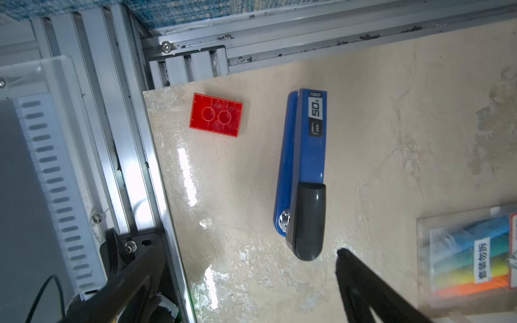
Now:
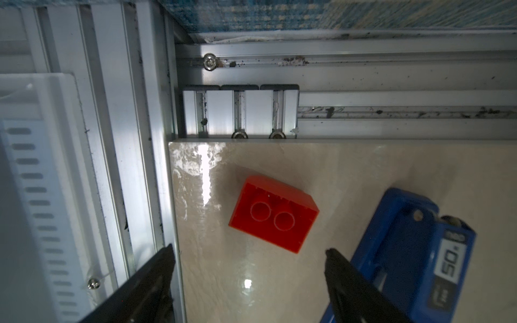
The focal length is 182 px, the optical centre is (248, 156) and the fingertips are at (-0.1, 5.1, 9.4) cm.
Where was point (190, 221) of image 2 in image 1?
[166, 148]
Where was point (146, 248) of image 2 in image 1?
[136, 182]
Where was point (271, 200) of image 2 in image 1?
[213, 105]
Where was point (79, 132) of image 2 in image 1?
[78, 96]
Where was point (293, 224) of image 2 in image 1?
[230, 117]
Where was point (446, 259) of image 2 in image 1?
[313, 107]
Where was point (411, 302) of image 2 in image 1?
[302, 137]
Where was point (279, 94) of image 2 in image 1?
[214, 54]
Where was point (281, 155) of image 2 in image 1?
[219, 85]
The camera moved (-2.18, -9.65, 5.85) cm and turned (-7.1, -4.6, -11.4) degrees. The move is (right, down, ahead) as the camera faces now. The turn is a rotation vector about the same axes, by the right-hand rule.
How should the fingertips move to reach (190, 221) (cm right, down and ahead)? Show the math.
In image 1: (166, 148)
Lens distortion: small
Without the rotation = (166, 148) rotated by (7.1, 4.6, 11.4) degrees = (187, 111)
Disparity in y = 111 − 221 = -110 px
Pixels from centre = 111 − 156 = -45 px
Depth = (focal length × move down − pixels from centre × move ahead) ÷ disparity = (182 × (-9.65) − (-45) × 5.85) ÷ (-110) = (-1756.3 − (-263.25)) ÷ (-110) = -1493.05 ÷ (-110) = 13.6 cm
Right of the camera ≈ -4.3 cm
Down from the camera ≈ 4.6 cm
From the fingertips = (right, down, depth) − fingertips = (-4.3, 4.6, 13.6) − (-0.1, 5.1, 9.4) = (-4.2, -0.5, 4.2) cm
Is that point where the fingertips would close? no
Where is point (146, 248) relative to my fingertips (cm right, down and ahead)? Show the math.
In image 1: (136, 182)
Lens distortion: small
Without the rotation = (136, 182) rotated by (7.1, 4.6, 11.4) degrees = (155, 139)
Disparity in y = 139 − 248 = -109 px
Pixels from centre = 139 − 156 = -17 px
Depth = (focal length × move down − pixels from centre × move ahead) ÷ disparity = (182 × (-9.65) − (-17) × 5.85) ÷ (-109) = (-1756.3 − (-99.45)) ÷ (-109) = -1656.85 ÷ (-109) = 15.2 cm
Right of the camera ≈ -8.5 cm
Down from the camera ≈ 7.3 cm
From the fingertips = (right, down, depth) − fingertips = (-8.5, 7.3, 15.2) − (-0.1, 5.1, 9.4) = (-8.4, 2.2, 5.8) cm
Is that point where the fingertips would close? no
